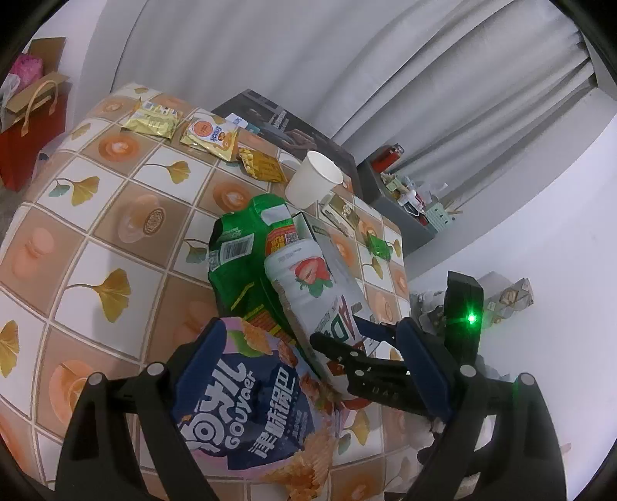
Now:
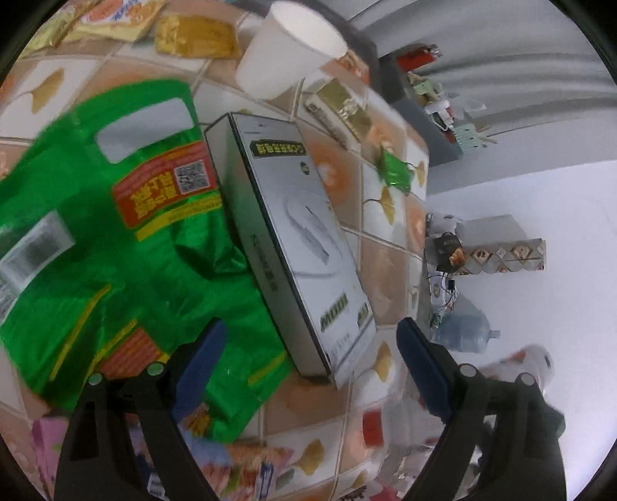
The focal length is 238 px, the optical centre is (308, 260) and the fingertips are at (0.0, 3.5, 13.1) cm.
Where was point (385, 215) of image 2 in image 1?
[377, 273]
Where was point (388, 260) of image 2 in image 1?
[383, 299]
